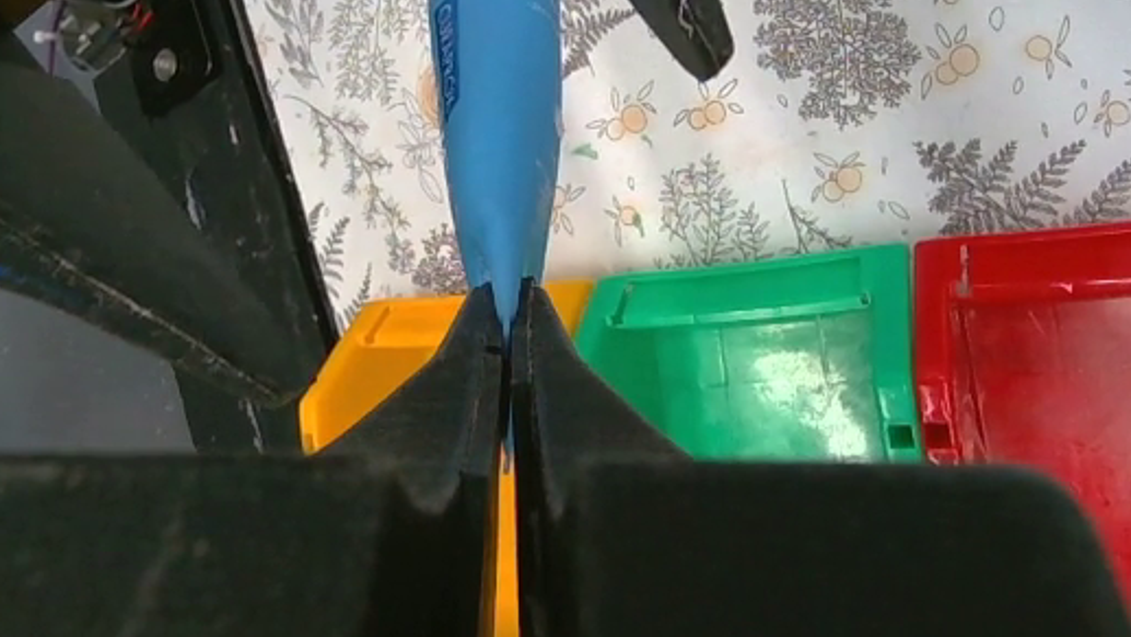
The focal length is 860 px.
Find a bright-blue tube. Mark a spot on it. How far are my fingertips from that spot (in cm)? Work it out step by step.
Where the fingertips would meet: pixel (511, 304), depth ≈ 14.9 cm
Bright-blue tube: pixel (497, 20), depth ≈ 16.6 cm
Ahead = object depth − fingertip depth = 16.6 − 14.9 = 1.7 cm
Right of the fingertips ≈ -0.3 cm
Down from the fingertips ≈ -5.2 cm
Distance = √(ahead² + right² + down²) = √(1.7² + (-0.3)² + (-5.2)²) = 5.5 cm
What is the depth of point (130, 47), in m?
0.551
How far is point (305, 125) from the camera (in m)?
0.478
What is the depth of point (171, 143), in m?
0.532
